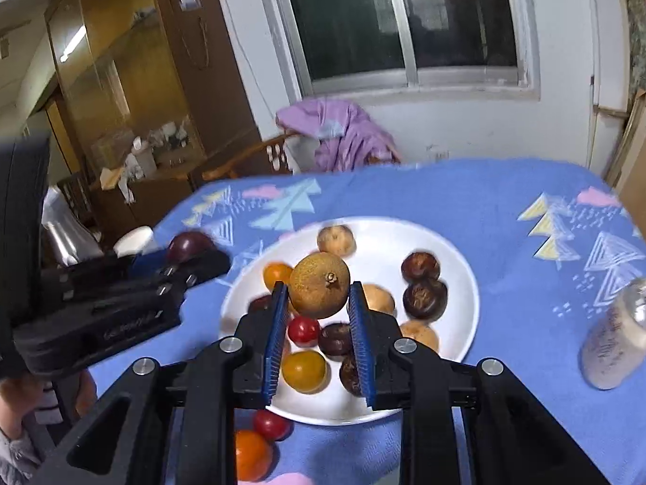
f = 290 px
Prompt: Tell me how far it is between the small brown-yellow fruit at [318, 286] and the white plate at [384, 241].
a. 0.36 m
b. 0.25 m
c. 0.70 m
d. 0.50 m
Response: b

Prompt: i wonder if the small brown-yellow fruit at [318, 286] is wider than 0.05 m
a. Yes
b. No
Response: b

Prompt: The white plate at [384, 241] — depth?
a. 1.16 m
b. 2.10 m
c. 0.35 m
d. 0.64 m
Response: c

